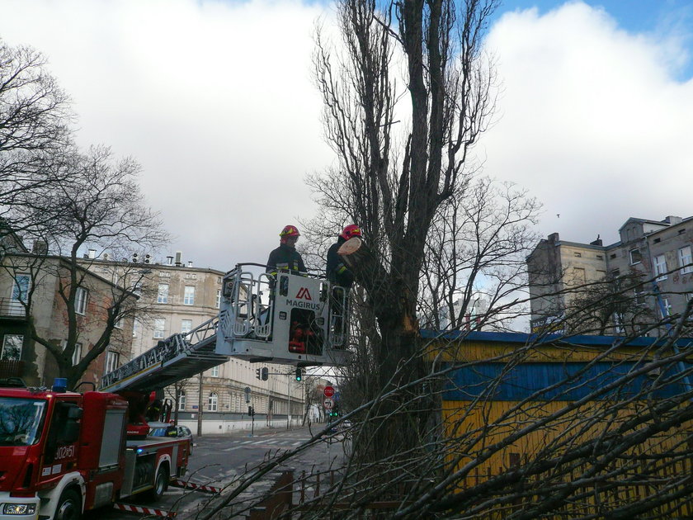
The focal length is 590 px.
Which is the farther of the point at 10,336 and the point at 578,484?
the point at 10,336

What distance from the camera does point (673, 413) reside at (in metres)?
2.17

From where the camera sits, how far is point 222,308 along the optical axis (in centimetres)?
930

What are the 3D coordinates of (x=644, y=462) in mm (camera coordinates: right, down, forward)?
(1119, 760, 2227)

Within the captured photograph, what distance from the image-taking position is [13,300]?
31234 mm

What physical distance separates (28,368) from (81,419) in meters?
23.9

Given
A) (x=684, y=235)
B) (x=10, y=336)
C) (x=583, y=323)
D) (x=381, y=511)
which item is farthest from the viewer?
(x=684, y=235)

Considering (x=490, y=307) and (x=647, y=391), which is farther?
(x=490, y=307)

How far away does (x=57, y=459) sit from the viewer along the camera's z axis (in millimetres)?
8742

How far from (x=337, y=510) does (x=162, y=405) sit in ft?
45.3

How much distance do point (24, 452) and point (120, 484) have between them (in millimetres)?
3130

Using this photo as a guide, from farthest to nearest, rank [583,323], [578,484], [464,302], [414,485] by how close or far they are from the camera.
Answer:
1. [464,302]
2. [583,323]
3. [414,485]
4. [578,484]

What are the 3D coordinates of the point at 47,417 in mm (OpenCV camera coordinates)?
(-4373, 2298, 8680)

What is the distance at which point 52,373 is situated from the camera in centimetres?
3120

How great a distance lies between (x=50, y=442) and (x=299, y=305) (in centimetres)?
409

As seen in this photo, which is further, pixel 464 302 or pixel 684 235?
pixel 684 235

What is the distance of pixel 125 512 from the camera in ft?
37.1

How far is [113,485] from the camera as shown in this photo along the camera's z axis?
34.7 feet

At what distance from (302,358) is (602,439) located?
6.77 meters

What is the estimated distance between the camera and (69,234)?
21.6 metres

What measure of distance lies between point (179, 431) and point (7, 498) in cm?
759

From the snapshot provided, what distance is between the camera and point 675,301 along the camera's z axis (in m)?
35.8

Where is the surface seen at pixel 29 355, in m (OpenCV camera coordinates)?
(-16.29, 4.89, 30.48)
